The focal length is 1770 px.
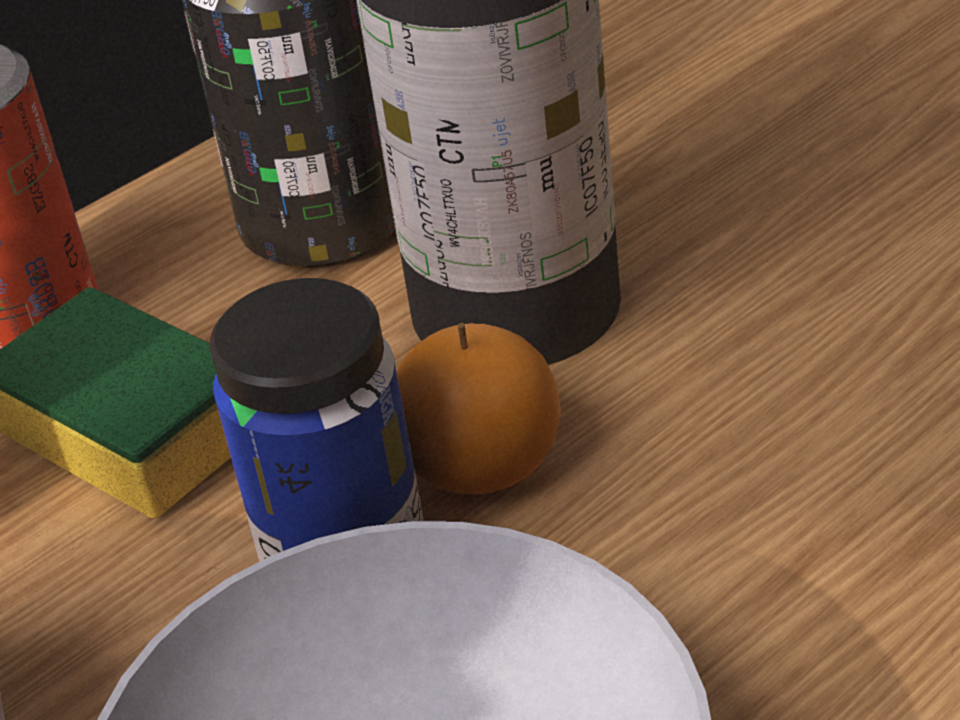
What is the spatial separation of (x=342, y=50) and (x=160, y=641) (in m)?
0.27

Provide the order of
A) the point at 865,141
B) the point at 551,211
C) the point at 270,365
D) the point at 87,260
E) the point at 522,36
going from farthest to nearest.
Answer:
the point at 865,141, the point at 87,260, the point at 551,211, the point at 522,36, the point at 270,365

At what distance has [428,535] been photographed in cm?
57.5

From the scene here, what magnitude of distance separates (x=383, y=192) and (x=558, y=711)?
282 mm

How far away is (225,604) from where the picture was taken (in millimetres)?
564

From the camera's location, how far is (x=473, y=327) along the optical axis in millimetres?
638

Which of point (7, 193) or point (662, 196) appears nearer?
point (7, 193)

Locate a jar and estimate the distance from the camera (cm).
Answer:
[312,413], 56.3 cm

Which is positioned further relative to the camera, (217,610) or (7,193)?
(7,193)

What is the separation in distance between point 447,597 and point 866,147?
1.101 ft

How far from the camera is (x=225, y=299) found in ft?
2.50

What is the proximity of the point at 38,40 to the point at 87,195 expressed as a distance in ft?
1.28

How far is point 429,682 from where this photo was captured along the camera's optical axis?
575 millimetres

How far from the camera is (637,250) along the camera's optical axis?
757 mm

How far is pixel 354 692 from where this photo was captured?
1.883 ft

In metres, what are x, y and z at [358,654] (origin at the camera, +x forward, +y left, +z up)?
(0.578, 0.040, -0.096)

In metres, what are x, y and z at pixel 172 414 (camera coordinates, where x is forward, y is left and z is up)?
(0.652, 0.113, -0.020)

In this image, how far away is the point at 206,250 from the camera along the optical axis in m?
0.79
